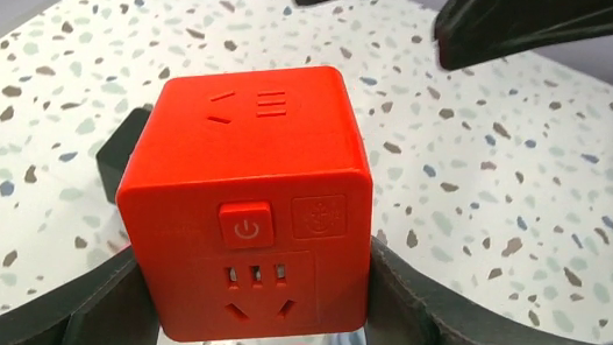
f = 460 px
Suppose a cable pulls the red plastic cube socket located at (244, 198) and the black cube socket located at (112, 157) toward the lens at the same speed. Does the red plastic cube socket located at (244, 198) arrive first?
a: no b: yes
b
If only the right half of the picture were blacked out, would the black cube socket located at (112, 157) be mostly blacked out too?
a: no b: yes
a
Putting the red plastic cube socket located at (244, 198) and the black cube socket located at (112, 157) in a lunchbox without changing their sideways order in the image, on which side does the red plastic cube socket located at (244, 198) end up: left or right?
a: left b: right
b
